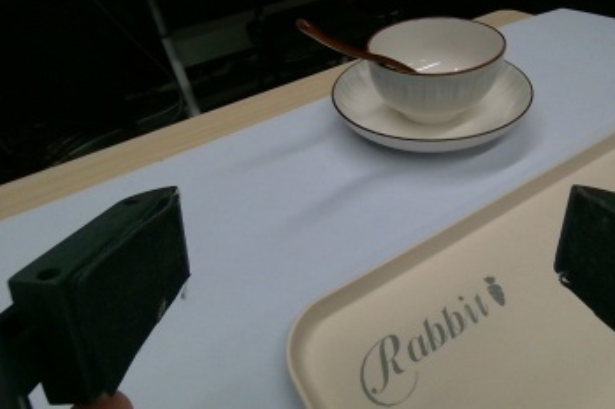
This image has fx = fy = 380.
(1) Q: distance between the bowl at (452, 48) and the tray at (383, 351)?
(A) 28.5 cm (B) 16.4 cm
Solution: (A)
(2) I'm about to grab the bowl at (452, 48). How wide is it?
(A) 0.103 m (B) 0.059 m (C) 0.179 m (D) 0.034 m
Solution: (A)
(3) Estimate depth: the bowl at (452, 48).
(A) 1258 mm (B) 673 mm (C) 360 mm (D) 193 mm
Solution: (C)
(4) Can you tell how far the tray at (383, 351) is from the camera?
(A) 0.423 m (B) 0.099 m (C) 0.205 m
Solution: (C)
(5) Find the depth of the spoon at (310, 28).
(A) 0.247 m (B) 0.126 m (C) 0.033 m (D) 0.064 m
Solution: (A)
